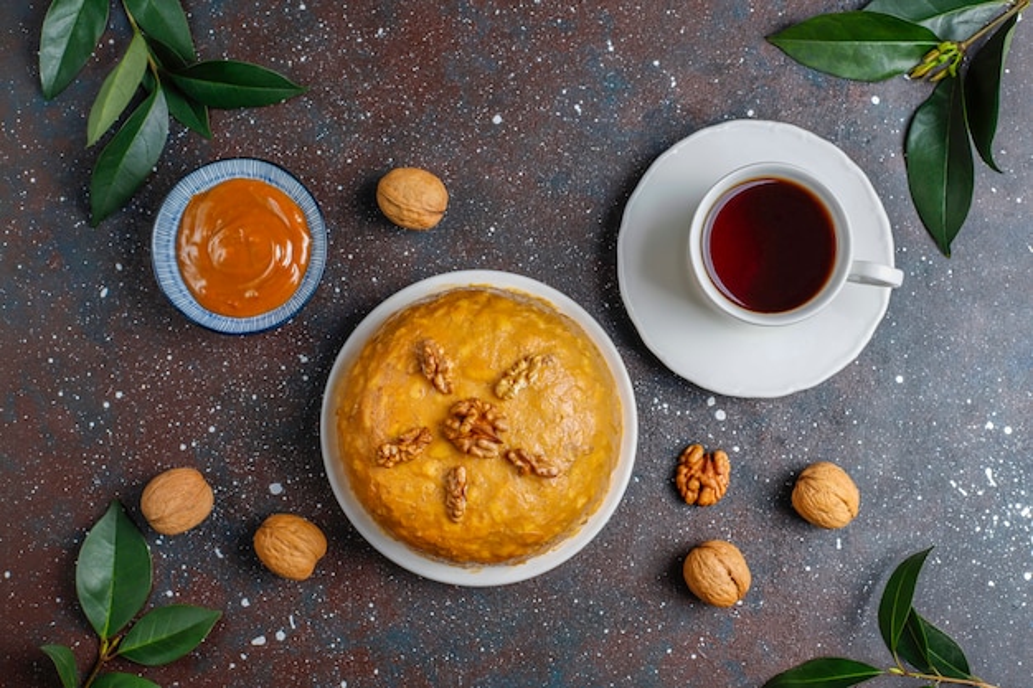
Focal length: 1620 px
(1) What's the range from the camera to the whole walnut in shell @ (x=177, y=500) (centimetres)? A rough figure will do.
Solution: ~88 centimetres.
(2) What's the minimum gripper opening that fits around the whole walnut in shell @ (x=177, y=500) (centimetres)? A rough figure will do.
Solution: ~3 centimetres.
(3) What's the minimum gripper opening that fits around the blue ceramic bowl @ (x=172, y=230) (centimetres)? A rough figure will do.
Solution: ~9 centimetres.
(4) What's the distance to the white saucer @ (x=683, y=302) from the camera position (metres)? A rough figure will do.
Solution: ~0.88 metres.
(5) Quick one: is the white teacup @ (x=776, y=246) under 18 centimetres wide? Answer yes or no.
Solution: Yes.
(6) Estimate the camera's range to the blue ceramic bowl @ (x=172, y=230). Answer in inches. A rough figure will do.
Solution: ~34 inches.
